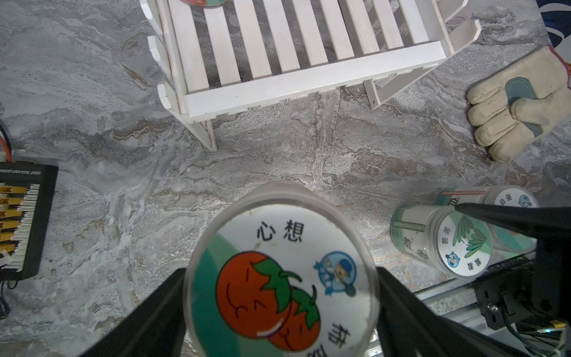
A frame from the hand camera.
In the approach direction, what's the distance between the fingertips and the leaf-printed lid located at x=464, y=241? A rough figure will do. 122 mm
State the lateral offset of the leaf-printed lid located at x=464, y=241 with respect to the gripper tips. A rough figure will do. Right: 232 mm
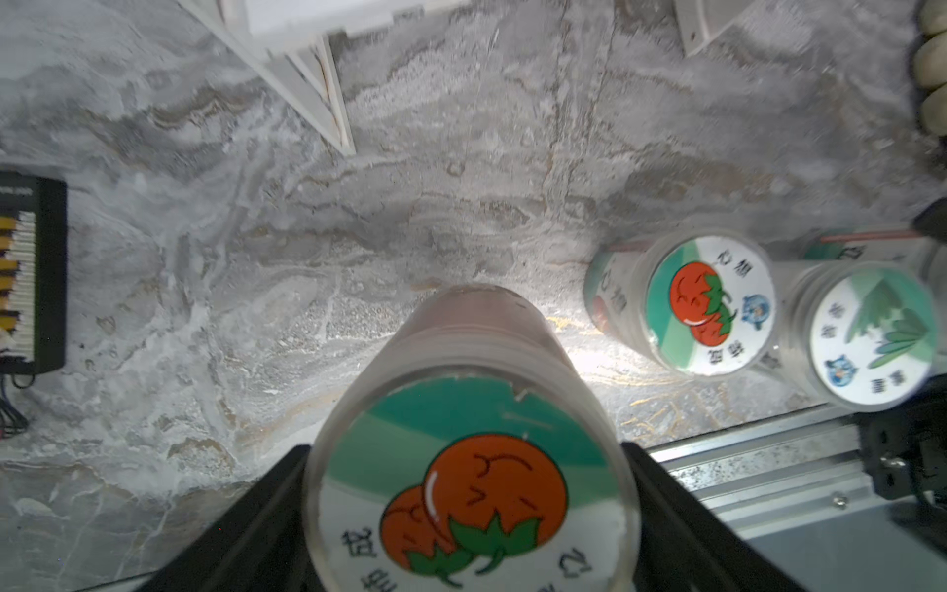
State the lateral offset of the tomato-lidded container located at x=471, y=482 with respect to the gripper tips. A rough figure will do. Right: 1 mm
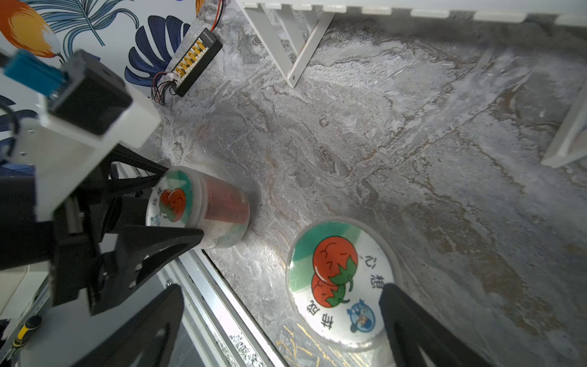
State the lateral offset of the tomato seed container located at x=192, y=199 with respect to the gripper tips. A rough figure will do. Left: 93 mm
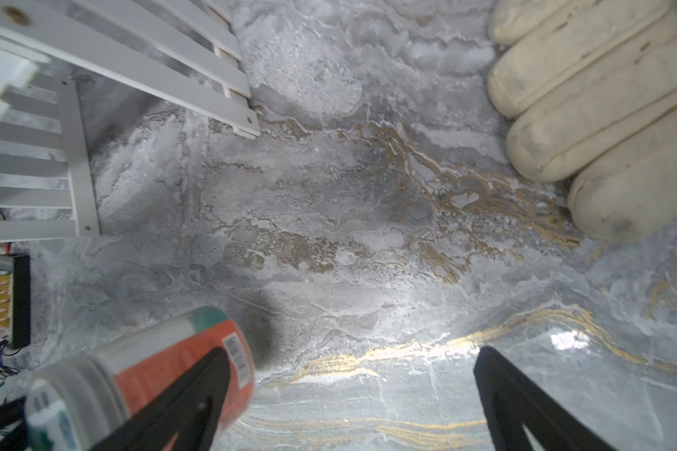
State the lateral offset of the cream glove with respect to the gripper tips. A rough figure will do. Right: 127 mm
